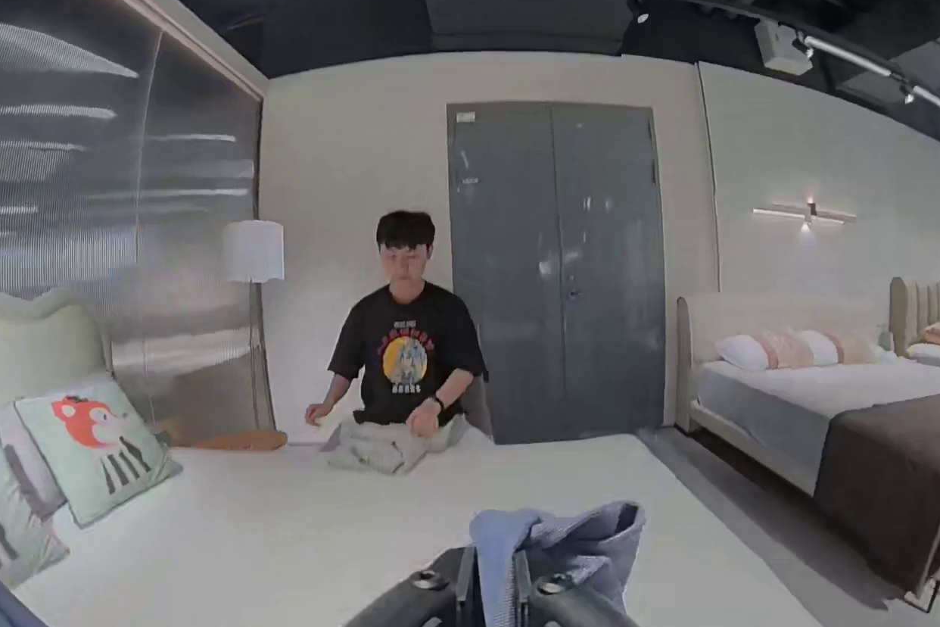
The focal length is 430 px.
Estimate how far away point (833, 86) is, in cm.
257.4
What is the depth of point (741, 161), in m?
2.681
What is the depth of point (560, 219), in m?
2.736
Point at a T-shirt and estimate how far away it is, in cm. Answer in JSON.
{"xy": [412, 347], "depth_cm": 146.1}
